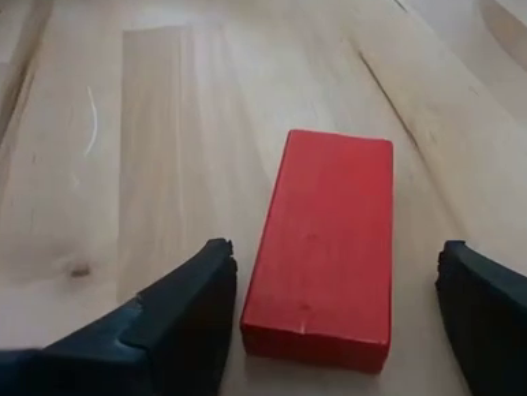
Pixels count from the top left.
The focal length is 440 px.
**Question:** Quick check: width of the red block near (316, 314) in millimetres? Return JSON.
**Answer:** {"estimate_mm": 29}

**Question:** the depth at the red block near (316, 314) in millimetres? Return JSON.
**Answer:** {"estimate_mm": 88}

